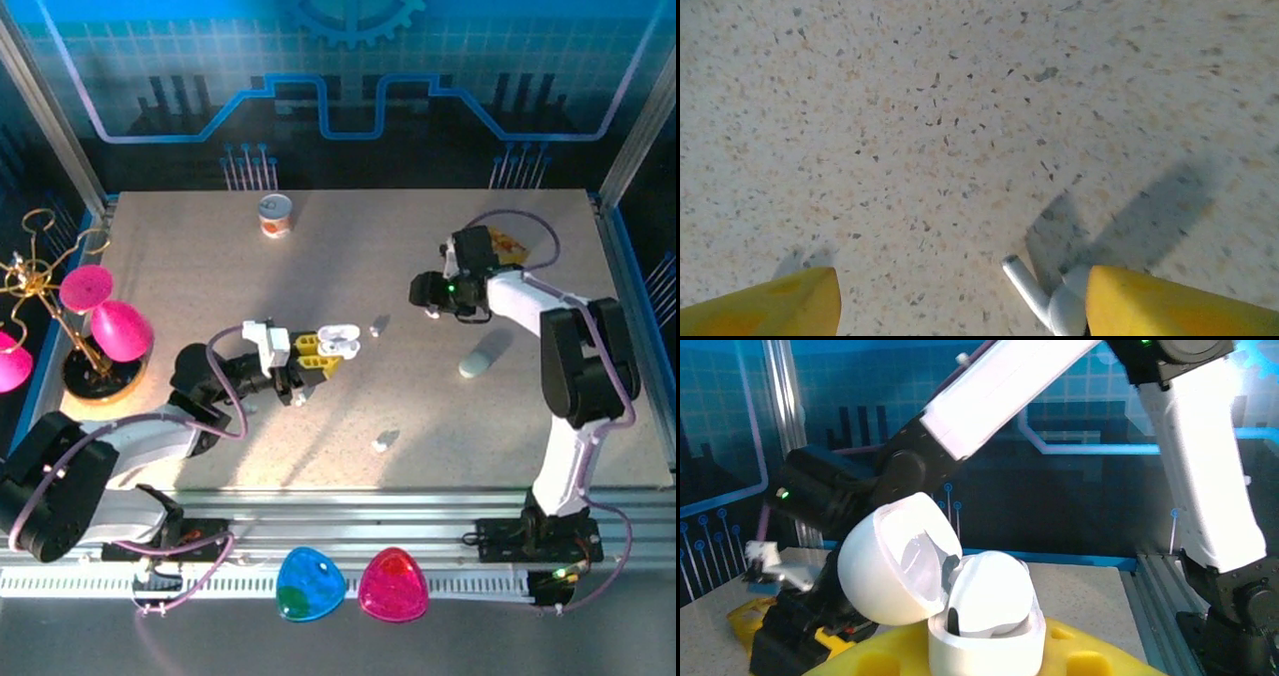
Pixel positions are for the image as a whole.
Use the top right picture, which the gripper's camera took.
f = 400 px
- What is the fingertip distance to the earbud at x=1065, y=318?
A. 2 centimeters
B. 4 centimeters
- B. 4 centimeters
